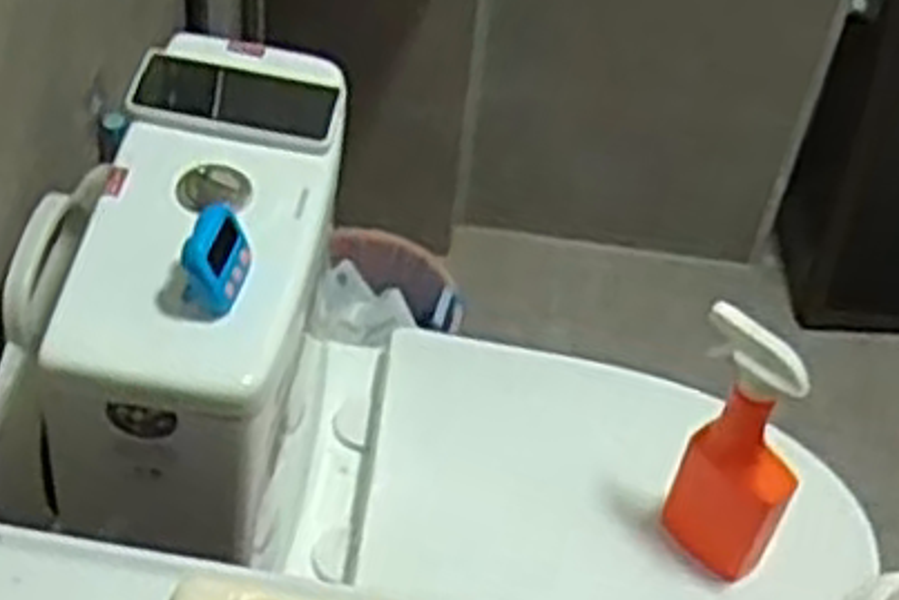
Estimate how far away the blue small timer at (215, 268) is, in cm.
89.7
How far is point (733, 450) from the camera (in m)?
1.042
